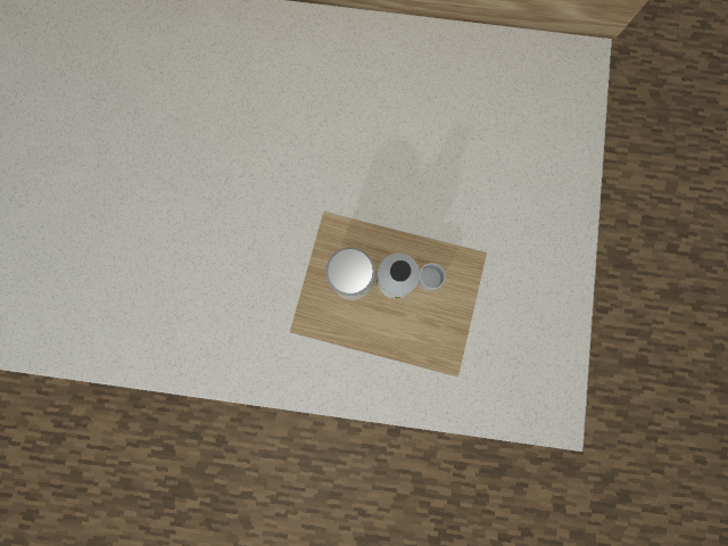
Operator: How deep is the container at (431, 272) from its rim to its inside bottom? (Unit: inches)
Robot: Around 1.5 inches.
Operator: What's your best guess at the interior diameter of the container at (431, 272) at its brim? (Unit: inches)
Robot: Around 1.6 inches.
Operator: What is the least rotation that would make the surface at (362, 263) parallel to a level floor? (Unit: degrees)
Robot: Around 1 deg.
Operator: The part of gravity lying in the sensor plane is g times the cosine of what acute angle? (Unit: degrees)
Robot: Around 83 deg.
